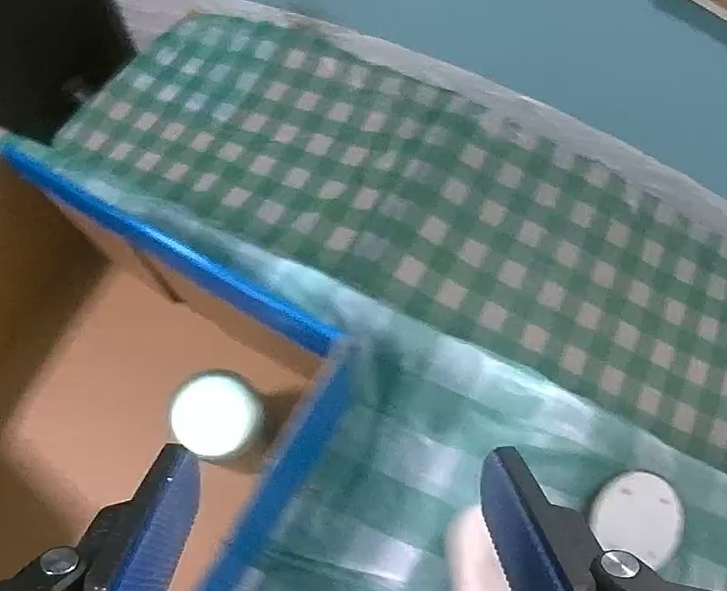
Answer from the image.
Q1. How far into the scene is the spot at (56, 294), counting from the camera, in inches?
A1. Approximately 12.8 in.

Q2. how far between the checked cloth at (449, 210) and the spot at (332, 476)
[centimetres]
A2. Roughly 51.1 cm.

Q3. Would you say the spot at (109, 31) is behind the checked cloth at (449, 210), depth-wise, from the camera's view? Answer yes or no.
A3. yes

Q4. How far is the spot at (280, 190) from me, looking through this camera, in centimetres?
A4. Roughly 76.5 cm.

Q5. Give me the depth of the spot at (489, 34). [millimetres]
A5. Approximately 686 mm.

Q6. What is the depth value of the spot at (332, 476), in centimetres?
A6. It's 28.2 cm away.

